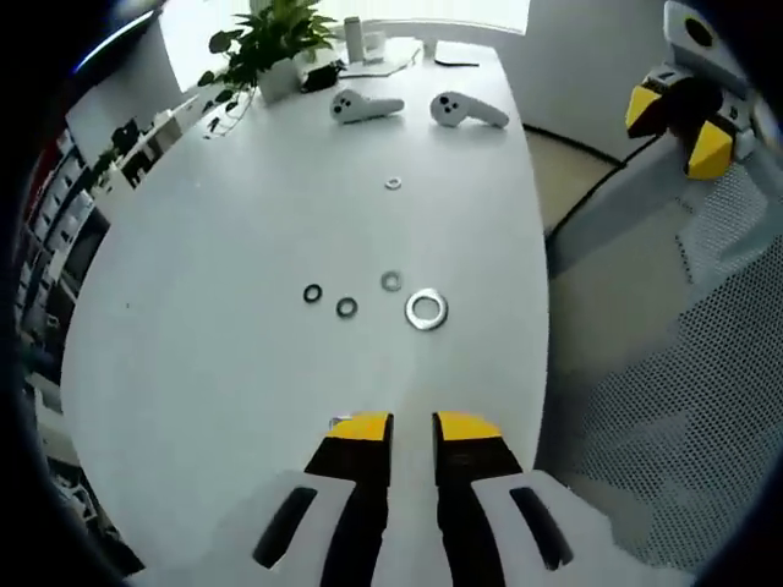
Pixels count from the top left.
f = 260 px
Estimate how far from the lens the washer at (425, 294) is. 22.7 centimetres
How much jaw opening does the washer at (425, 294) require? 3.6 centimetres
